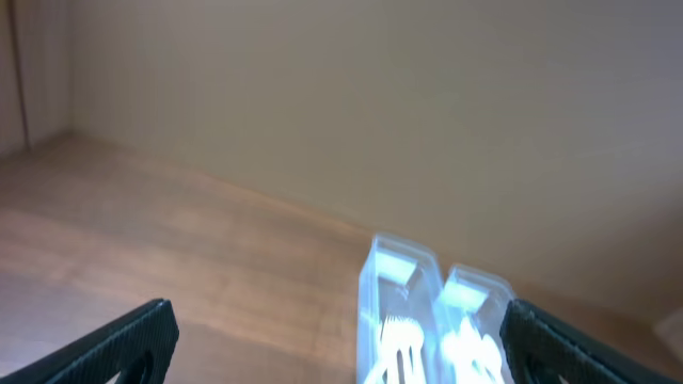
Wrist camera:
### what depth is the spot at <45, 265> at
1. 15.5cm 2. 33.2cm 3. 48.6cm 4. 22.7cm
3. 48.6cm

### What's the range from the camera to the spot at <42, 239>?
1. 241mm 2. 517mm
2. 517mm

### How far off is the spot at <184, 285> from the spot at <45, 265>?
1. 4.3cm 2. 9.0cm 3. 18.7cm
3. 18.7cm

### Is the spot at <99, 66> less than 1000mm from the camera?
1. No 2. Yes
2. Yes

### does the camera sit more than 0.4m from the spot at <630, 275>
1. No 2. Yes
2. Yes

